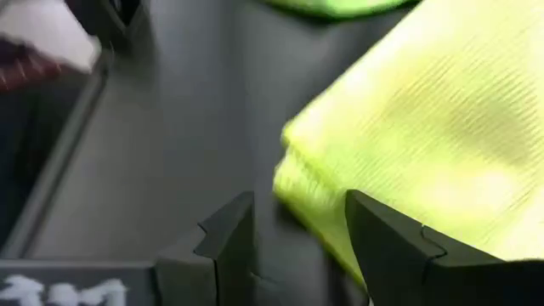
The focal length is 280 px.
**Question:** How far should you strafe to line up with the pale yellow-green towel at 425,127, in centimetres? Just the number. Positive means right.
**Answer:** 5.5

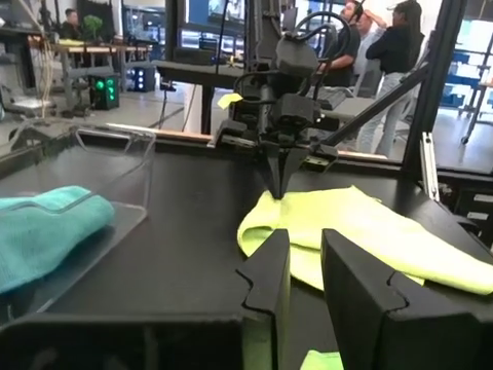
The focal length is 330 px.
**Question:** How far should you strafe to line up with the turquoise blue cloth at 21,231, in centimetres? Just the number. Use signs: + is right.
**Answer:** -23.0

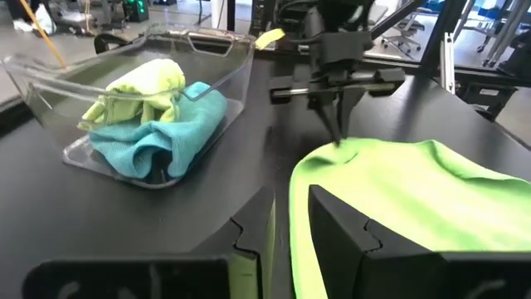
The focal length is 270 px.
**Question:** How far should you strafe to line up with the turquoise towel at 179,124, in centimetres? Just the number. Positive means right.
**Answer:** -10.8

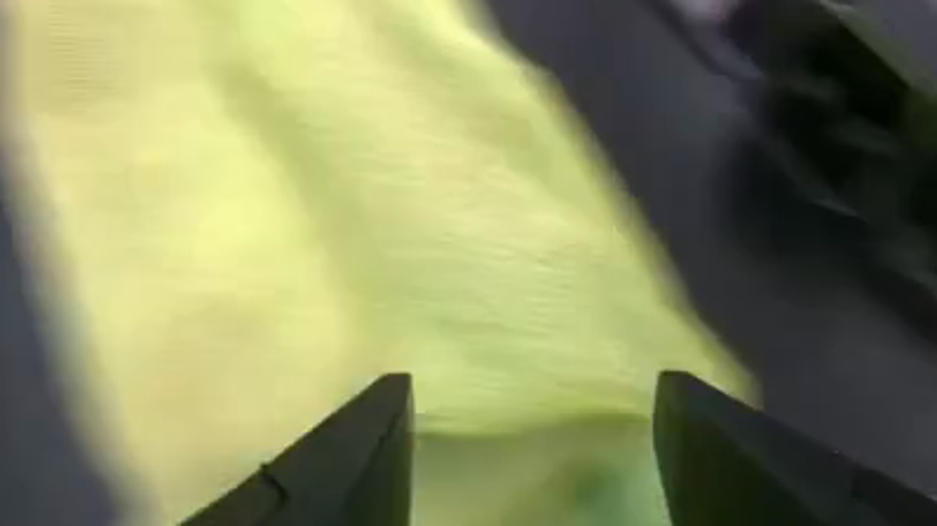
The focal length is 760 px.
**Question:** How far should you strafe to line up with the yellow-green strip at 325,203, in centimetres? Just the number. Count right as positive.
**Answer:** -4.2

